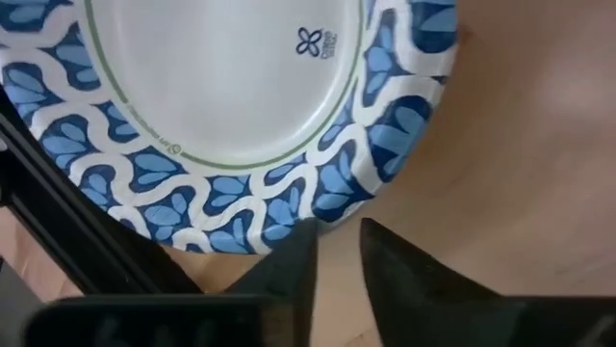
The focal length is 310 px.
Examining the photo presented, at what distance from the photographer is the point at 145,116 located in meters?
0.154

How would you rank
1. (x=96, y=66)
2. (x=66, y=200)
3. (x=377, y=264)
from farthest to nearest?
(x=66, y=200) → (x=96, y=66) → (x=377, y=264)

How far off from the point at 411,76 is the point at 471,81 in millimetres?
47

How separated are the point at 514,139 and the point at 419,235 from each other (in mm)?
56

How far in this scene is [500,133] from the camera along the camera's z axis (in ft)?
0.394

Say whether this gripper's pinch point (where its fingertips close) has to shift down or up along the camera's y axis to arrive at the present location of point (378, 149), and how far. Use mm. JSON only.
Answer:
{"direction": "up", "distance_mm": 27}

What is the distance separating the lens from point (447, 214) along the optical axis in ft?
0.448

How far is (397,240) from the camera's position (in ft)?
0.279

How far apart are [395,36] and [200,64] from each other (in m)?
0.100

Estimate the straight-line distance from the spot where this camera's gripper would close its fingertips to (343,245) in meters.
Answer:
0.055

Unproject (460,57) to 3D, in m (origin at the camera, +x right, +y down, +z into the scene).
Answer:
(0.057, -0.045, 0.118)

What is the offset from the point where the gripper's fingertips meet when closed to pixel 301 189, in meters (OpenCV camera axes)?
(-0.014, -0.014, 0.008)

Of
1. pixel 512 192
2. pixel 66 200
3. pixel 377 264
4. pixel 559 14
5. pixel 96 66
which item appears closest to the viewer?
pixel 377 264

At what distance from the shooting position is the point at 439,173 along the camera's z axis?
133mm

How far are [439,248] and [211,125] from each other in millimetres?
124

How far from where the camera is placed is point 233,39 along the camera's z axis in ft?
0.472

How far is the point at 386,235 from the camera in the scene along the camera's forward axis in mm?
89

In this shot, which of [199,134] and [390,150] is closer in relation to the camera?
[390,150]

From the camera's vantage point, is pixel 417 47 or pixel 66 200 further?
pixel 66 200

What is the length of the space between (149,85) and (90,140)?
1.48 inches

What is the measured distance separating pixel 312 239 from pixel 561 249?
0.106 meters

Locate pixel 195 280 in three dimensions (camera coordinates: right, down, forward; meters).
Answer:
(-0.078, 0.070, 0.212)

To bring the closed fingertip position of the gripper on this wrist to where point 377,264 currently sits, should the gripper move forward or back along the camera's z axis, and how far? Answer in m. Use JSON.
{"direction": "back", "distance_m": 0.028}

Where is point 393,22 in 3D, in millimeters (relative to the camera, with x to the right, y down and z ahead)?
(24, -46, 92)

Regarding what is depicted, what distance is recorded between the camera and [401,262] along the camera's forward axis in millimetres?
72

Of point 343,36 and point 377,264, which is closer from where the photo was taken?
point 377,264

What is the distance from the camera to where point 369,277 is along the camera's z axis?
0.296 feet
